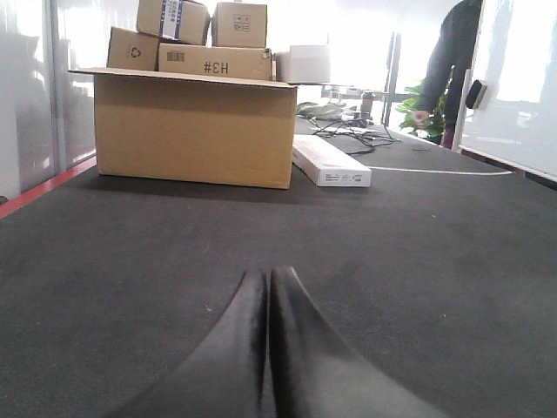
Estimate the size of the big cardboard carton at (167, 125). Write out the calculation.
True size ~ 43.7 cm
Edge pixels: (95, 120), (292, 136)
Size in pixels = sqrt((292 - 95)**2 + (136 - 120)**2) = 198 px
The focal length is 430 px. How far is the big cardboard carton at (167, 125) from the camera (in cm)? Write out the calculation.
Depth = focal length * true size / size in pixels = 430 * 43.7 / 198 = 94.9 cm
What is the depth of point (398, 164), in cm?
143.3
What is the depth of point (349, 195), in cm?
99.6
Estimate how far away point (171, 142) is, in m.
0.971
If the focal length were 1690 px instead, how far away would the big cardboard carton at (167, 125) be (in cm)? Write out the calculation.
Depth = focal length * true size / size in pixels = 1690 * 43.7 / 198 = 373.0 cm
